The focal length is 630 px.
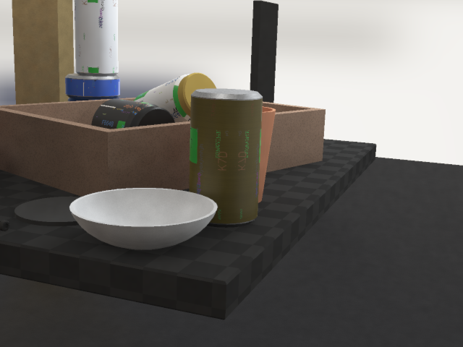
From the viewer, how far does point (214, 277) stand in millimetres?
454

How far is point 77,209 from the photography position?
524mm

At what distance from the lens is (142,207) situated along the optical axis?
577 mm

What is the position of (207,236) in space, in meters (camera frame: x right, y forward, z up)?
(-0.021, 0.548, -0.055)

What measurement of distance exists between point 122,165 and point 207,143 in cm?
12.4

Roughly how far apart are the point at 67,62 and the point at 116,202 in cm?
185.3

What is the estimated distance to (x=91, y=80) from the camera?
95.6 centimetres

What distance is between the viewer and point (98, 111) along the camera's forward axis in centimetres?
84.3

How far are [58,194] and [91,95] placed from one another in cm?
32.6

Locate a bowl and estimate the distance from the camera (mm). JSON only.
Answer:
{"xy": [143, 213], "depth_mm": 573}

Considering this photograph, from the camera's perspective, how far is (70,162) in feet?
2.201

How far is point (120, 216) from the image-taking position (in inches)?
22.18

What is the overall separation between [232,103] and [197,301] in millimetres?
180

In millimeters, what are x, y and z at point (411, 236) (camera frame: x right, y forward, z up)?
(868, 3008, -304)

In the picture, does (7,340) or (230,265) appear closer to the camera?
(230,265)

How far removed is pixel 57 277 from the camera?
0.501 metres

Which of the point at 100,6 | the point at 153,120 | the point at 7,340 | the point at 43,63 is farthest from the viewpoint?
the point at 43,63

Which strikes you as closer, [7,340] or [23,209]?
[23,209]
